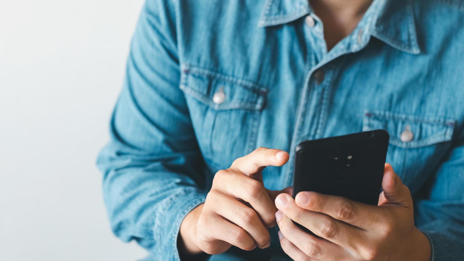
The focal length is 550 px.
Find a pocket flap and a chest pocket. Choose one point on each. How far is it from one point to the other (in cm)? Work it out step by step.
Pocket flap: at (409, 128), depth ≈ 60.9 cm
Chest pocket: at (222, 114), depth ≈ 61.3 cm
Gap in the image plane ≈ 20.6 cm
Depth gap = 61.3 − 60.9 = 0.4 cm
Straight-line distance = √(gap in the image plane² + depth gap²) = √(20.6² + 0.4²) = 20.6 cm
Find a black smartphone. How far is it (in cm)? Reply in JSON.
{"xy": [342, 166], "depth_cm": 44.3}
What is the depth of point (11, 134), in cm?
71.4
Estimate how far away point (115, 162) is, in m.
0.620
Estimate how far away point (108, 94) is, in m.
0.770
